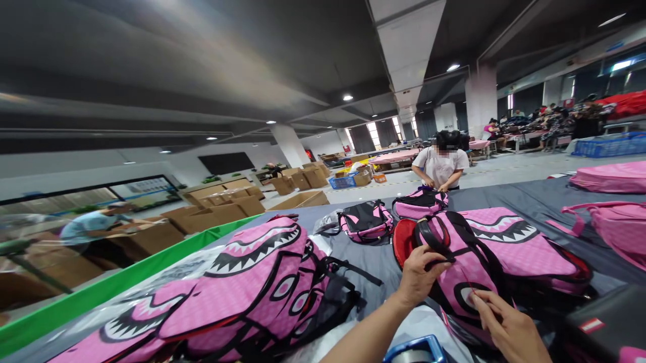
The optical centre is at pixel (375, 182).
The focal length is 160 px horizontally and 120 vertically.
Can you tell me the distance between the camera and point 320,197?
2.672m

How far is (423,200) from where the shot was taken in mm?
1234

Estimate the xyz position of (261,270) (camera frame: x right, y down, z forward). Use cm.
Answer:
(-37.6, 38.4, 52.1)

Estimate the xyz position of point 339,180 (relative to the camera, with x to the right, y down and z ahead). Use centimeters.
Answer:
(-113.7, -7.8, 497.5)

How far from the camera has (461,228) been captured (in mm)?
415

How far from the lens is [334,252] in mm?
989

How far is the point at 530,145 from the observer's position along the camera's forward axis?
543.3 centimetres

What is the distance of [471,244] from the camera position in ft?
1.173

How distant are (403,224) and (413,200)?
0.754 m

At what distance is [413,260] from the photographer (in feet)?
1.099

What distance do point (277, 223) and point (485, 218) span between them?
41.27 inches

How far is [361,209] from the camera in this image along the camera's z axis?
1290 mm

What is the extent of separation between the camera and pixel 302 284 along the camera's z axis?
609 millimetres

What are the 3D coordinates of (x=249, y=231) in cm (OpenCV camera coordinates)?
(-59.9, 30.8, 75.2)
